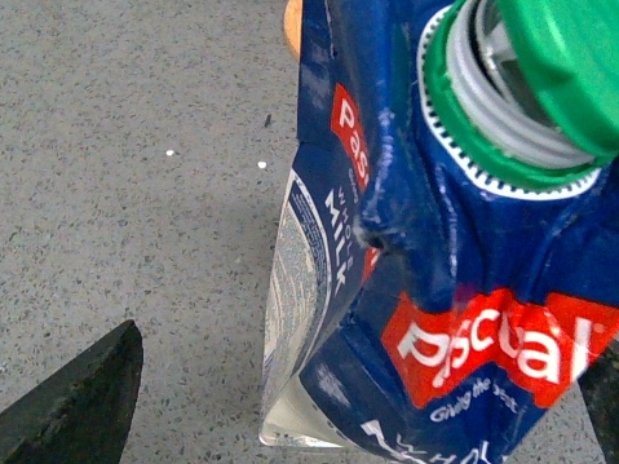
Ranking the spot at pixel (436, 337) and the spot at pixel (309, 414) by distance from the camera, which comes out farther? Answer: spot at pixel (309, 414)
Say the depth of the spot at pixel (247, 224). [cm] Leave out the unit. Answer: 27.1
Next, the distance between the spot at pixel (436, 337) and the spot at pixel (397, 397). [cm] Leave out the unit. Answer: 2.1
Based on this photo, what's the distance between the spot at pixel (388, 248) and the spot at pixel (309, 414)? [cm] Leave out the unit. Answer: 7.7
Give me the range from the camera to the spot at pixel (388, 248). [cm] Leave out the unit. Answer: 6.3
What distance separates the spot at pixel (414, 97) from the camera? [cm] Leave out the unit. Answer: 6.9
